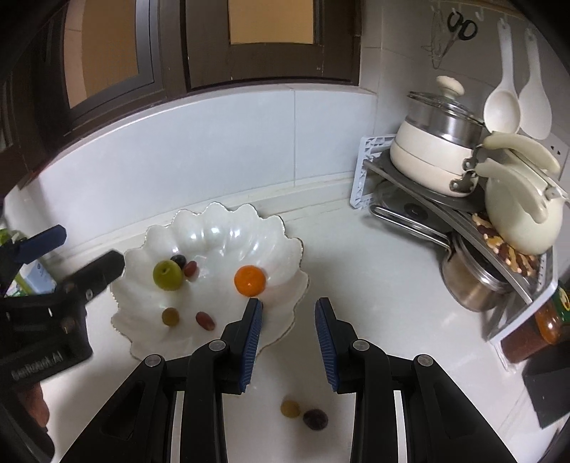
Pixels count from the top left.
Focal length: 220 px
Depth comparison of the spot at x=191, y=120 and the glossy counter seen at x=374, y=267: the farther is the glossy counter seen at x=374, y=267.
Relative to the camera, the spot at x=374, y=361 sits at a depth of 0.068 m.
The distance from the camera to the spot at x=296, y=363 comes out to 0.246 m.
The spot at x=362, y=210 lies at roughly 0.468 m from the camera.
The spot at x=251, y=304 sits 0.112 m from the camera.
